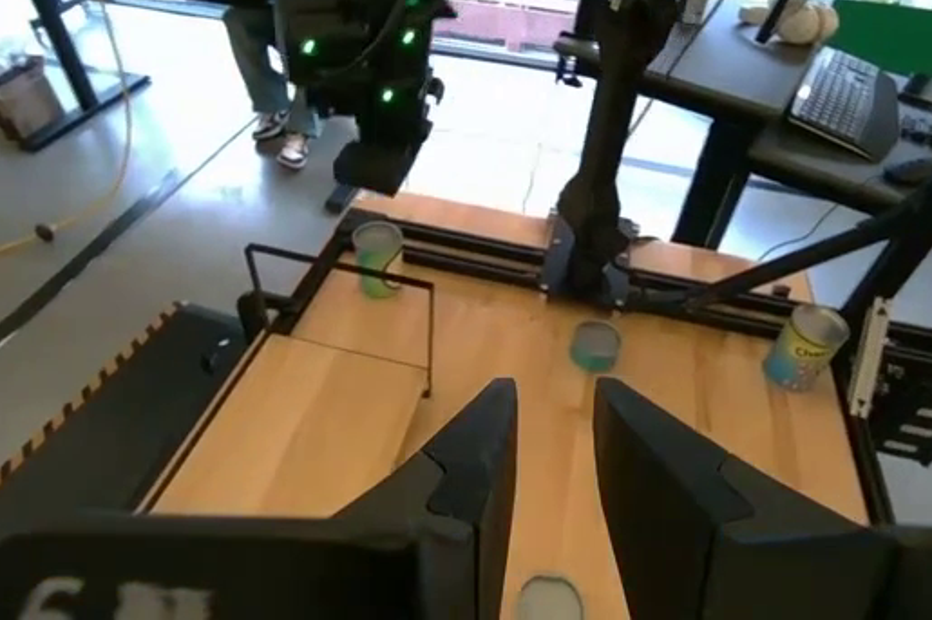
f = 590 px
real length of the can at pixel (815, 331):
11.3 cm
the can at pixel (815, 331) width, estimated:
6.5 cm
the can at pixel (815, 331) distance to camera:
70.7 cm
